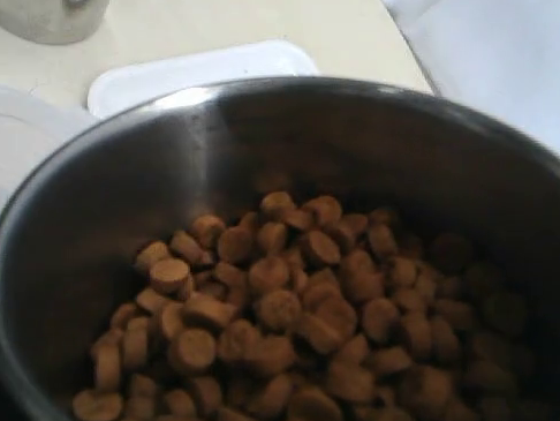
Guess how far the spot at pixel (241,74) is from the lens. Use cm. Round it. about 43 cm
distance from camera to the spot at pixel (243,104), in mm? about 130 mm
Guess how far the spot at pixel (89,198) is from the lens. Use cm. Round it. about 11 cm
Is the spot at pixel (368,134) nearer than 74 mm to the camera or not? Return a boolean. false
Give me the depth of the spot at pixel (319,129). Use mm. about 136 mm
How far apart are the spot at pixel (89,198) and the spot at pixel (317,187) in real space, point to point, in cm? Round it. about 6 cm
